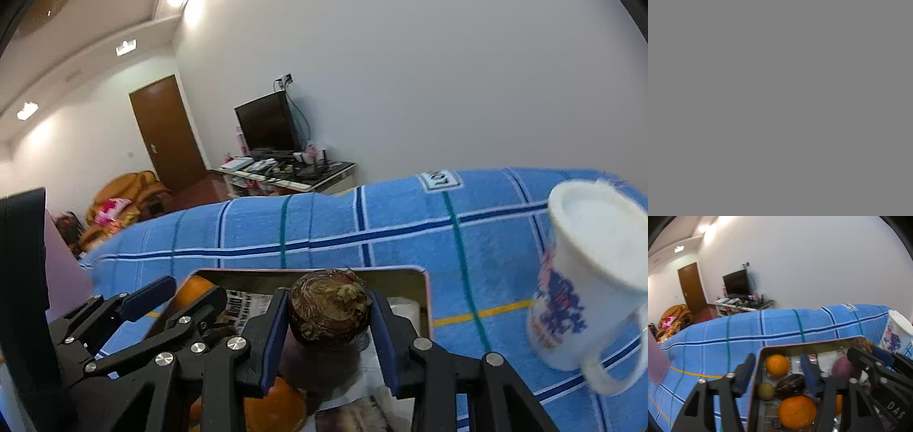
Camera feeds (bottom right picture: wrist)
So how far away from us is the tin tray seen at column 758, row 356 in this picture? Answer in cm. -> 14.4 centimeters
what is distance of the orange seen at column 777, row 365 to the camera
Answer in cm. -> 14.2 centimeters
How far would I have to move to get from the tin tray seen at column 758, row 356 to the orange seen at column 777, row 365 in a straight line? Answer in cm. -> 3.1 centimeters
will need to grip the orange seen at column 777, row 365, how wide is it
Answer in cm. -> 3.9 centimeters
